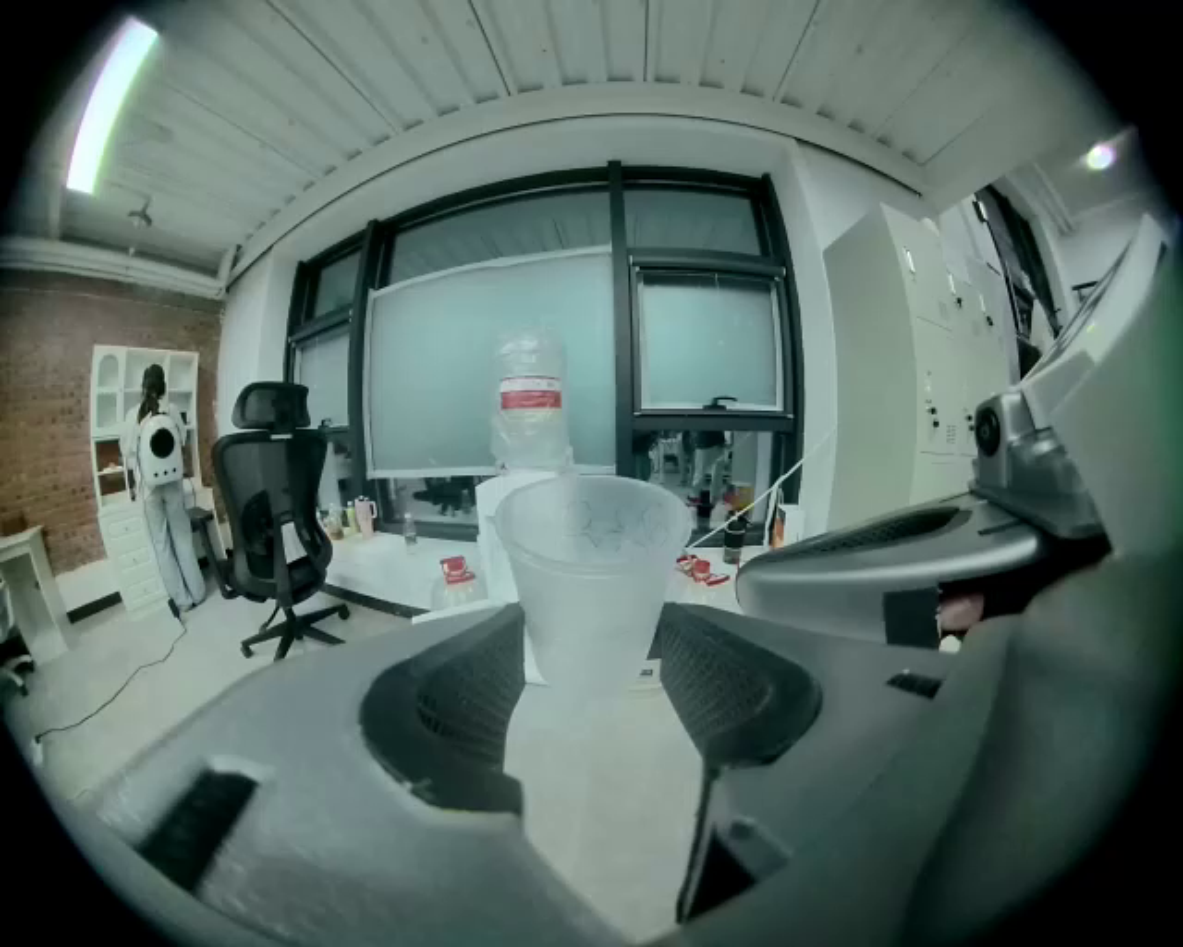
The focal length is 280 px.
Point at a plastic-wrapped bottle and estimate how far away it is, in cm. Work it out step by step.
Position in the image: (531, 439)
Endpoints: (531, 332), (531, 468)
Size in the image = 468 - 332 = 136 px
Physical size: about 43.4 cm
Distance = focal length * physical size / size in the image = 280 * 43.4 / 136 = 89.4 cm
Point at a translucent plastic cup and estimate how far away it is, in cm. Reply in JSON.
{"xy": [594, 548], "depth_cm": 11.6}
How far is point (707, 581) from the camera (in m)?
0.92
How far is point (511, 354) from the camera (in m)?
0.81
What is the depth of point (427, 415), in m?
1.49
